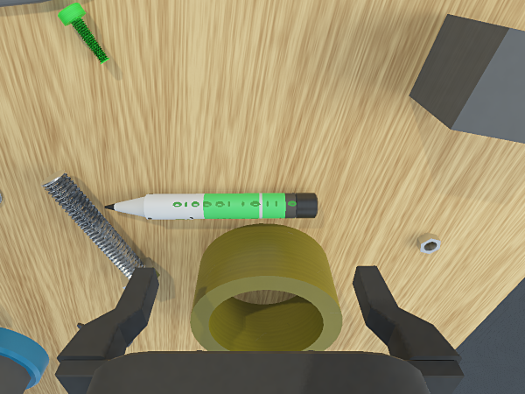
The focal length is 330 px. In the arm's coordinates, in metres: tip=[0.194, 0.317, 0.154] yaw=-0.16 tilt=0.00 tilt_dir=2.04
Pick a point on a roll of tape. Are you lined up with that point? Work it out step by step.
Roll of tape: pixel (265, 269)
Going straight down, the gripper lands at: (254, 200)
Error right in the image ≈ 0.006 m
Error up in the image ≈ -0.027 m
Image right, in the arm's axes = (cos(yaw), sin(yaw)) = (cos(-0.16), sin(-0.16)) = (0.987, -0.159)
Image up, in the arm's axes = (-sin(yaw), cos(yaw)) = (0.159, 0.987)
Move = error right × image right + error up × image up = 0.006 × (0.987, -0.159) + (-0.027) × (0.159, 0.987) = (0.002, -0.028) m
Target = tip + move = (0.194, 0.317) + (0.002, -0.028) = (0.196, 0.289) m
Distance to move = √(0.002² + (-0.028)²) = 0.028 m
Lined up (within 0.02 m)? 0.028 ≥ 0.02, so no
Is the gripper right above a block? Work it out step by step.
Block: pixel (475, 79)
Going straight down, the gripper lands at: (254, 200)
Error right in the image ≈ 0.087 m
Error up in the image ≈ 0.078 m
Image right, in the arm's axes = (cos(yaw), sin(yaw)) = (cos(-0.16), sin(-0.16)) = (0.987, -0.159)
Image up, in the arm's axes = (-sin(yaw), cos(yaw)) = (0.159, 0.987)
Move = error right × image right + error up × image up = 0.087 × (0.987, -0.159) + 0.078 × (0.159, 0.987) = (0.098, 0.063) m
Target = tip + move = (0.194, 0.317) + (0.098, 0.063) = (0.292, 0.380) m
Distance to move = √(0.098² + 0.063²) = 0.117 m
Lined up (within 0.02 m)? 0.117 ≥ 0.02, so no
